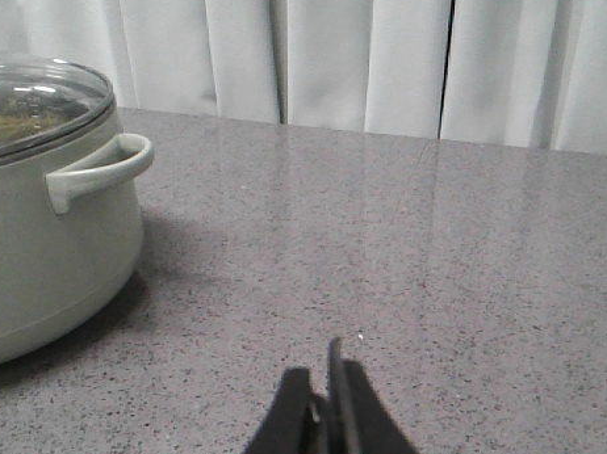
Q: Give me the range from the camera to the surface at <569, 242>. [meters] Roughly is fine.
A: 0.54
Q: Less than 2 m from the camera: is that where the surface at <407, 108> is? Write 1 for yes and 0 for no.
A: 1
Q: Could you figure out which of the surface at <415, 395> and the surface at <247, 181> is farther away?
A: surface at <247, 181>
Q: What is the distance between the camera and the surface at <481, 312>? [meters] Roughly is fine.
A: 0.45
